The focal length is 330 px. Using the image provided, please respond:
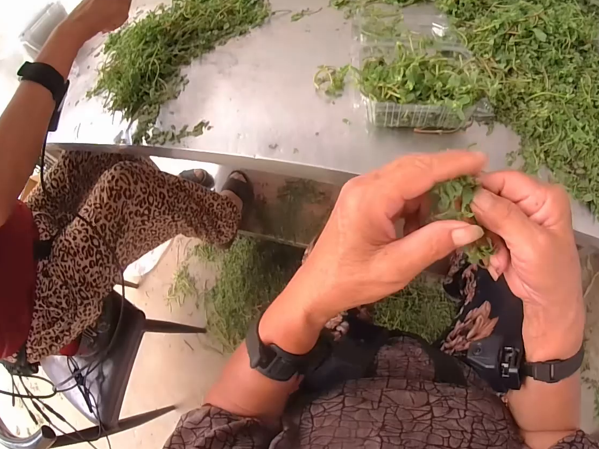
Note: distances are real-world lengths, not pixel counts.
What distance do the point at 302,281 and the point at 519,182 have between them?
0.523 feet

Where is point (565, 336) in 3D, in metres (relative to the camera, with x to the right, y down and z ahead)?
(0.200, 0.084, 0.181)

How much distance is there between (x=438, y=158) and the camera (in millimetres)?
173

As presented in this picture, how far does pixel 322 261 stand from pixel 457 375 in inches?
11.09

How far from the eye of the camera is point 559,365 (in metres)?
0.190

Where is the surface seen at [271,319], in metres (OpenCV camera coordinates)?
(-0.022, 0.068, 0.232)

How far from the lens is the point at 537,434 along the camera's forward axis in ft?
0.675

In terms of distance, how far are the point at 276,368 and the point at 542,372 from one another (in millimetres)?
222

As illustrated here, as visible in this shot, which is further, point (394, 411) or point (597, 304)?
point (597, 304)

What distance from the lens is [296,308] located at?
0.214m

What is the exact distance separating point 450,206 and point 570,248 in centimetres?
8.9

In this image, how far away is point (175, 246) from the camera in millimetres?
1196

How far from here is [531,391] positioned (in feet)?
0.702

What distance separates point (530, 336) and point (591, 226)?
163mm

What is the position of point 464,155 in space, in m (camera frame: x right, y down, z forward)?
(0.093, -0.042, 0.171)

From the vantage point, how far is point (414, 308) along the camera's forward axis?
0.931 meters

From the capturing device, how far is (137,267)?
1177 mm

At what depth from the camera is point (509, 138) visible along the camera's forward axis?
29.8cm

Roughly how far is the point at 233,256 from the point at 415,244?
0.972m
